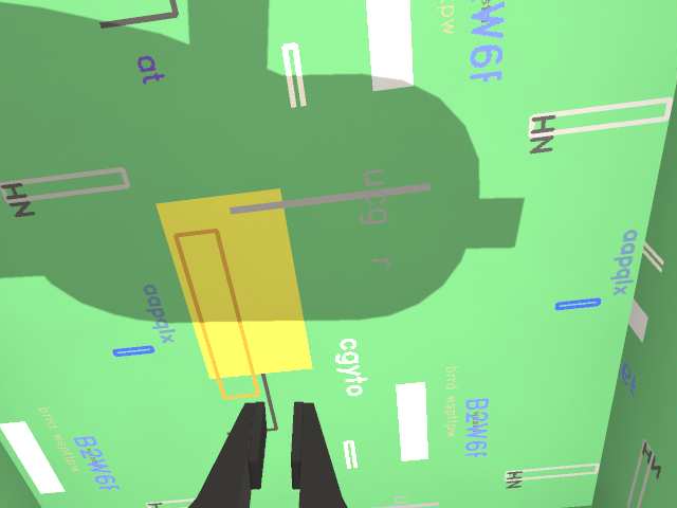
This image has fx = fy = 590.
Estimate the camera's range to the bin seen at (309,248). In cm, please. Just the number. 18.4
At what distance from the camera does the spot at (176,139) appear in cm? Just the number. 16.2
Find the distance between the spot at (589,243) and the camera. In cm, please. Just the number. 18.7
Does the spot at (605,477) lie farther from the camera than the spot at (438,272)? Return a boolean. true
Work out how far the bin seen at (309,248) is from the spot at (369,473). In cm, please. Just the number. 11.3
